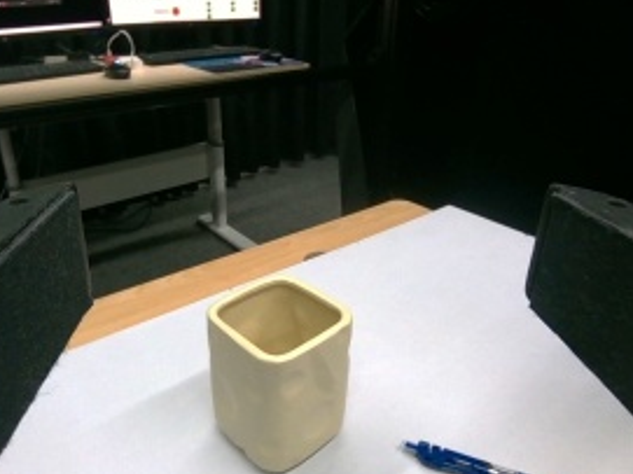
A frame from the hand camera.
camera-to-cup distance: 30.9 cm
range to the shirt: not in the image
